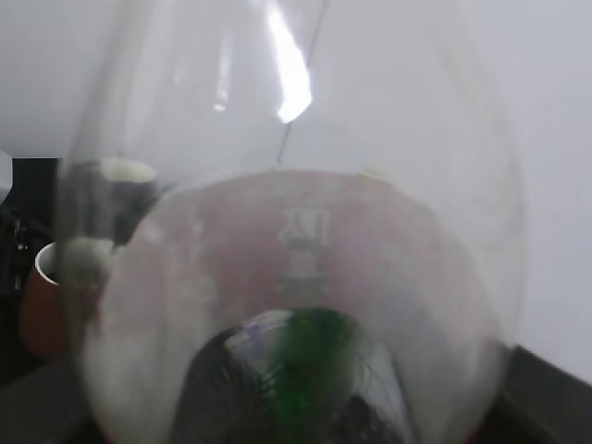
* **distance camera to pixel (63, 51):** 0.494 m
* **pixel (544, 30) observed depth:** 0.383 m
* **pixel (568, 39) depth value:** 0.377 m
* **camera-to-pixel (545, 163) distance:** 0.404 m
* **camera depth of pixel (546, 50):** 0.385 m
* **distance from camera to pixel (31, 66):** 0.507 m
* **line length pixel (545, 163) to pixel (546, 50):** 0.096 m
